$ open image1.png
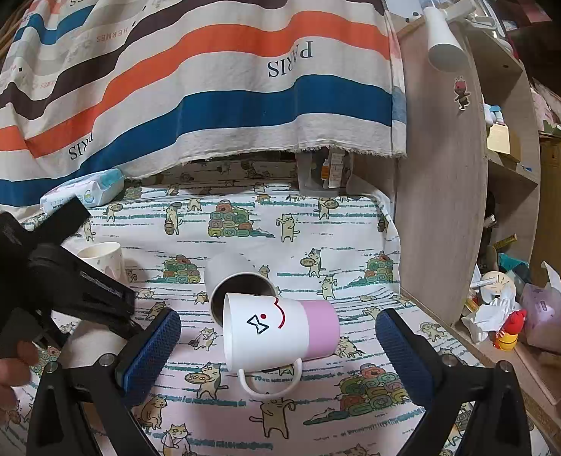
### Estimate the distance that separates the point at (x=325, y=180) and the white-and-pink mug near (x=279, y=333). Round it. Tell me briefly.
Just about 27 centimeters.

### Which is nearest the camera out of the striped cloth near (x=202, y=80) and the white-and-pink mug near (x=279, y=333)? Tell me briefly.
The white-and-pink mug, by the look of it.

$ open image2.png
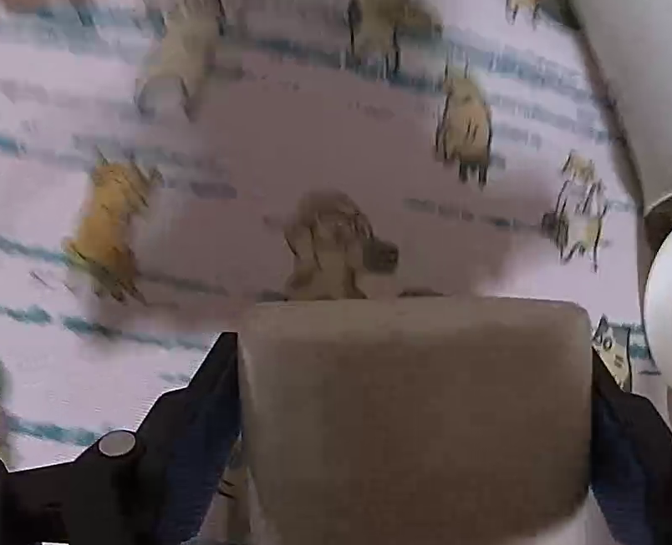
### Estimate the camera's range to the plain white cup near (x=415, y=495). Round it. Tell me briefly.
8 centimeters or so.

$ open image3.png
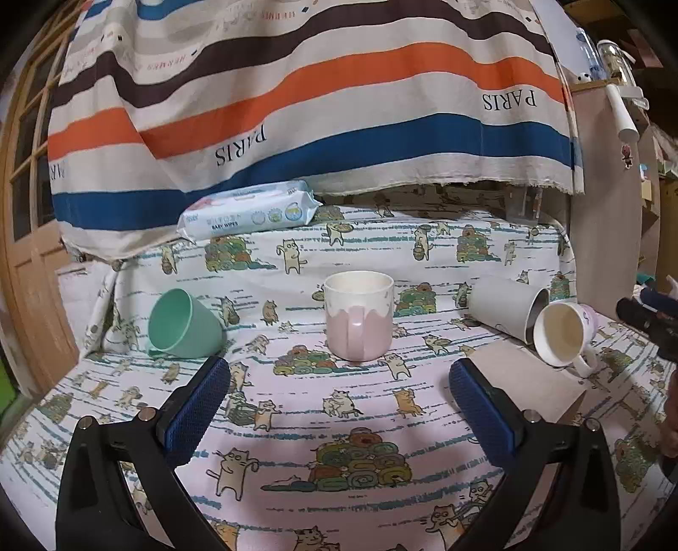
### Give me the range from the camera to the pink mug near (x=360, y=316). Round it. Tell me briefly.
About 27 centimeters.

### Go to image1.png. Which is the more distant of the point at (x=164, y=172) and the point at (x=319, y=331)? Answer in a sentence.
The point at (x=164, y=172), it's more distant.

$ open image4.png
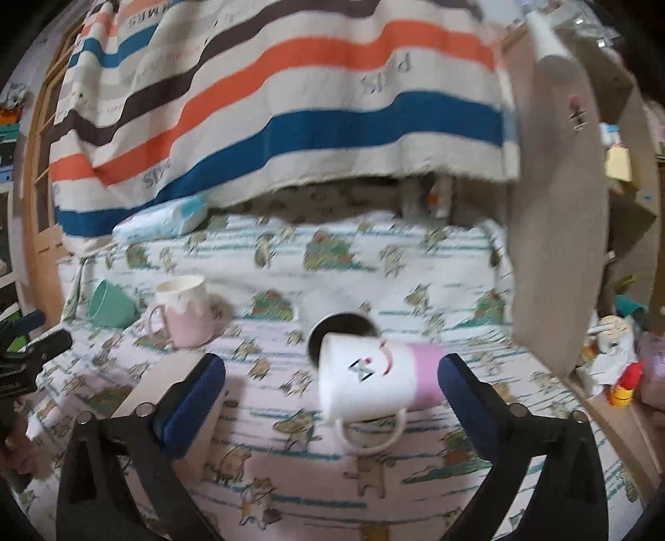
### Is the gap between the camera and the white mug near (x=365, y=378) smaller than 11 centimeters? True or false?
False.

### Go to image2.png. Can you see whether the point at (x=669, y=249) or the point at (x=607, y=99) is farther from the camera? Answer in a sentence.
The point at (x=607, y=99) is deeper.

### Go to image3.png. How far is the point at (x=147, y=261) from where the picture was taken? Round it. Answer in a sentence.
The camera is 33 centimeters from the point at (x=147, y=261).

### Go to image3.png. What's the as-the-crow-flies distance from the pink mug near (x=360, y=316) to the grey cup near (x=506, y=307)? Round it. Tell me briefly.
Close to 20 centimeters.

